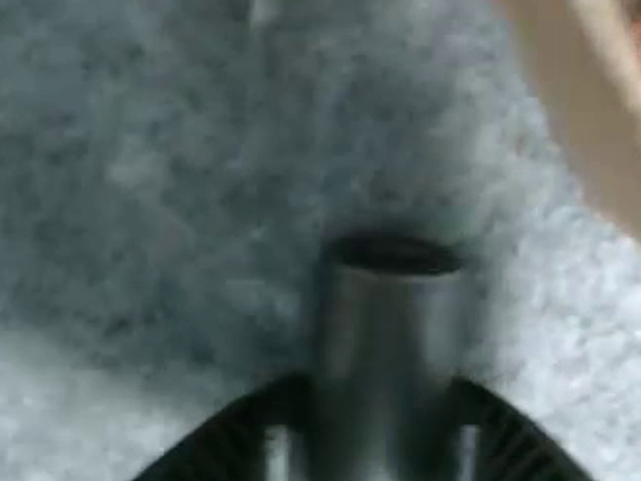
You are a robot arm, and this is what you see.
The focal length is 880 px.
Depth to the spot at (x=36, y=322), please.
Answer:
Somewhere near 5.1 in.
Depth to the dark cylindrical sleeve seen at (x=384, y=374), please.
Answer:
Somewhere near 4.3 in.
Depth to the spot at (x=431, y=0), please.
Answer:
Somewhere near 4.6 in.
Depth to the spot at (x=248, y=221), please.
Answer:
Somewhere near 4.9 in.
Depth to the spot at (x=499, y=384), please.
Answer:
Somewhere near 5.2 in.
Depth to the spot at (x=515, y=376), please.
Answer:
Somewhere near 5.2 in.
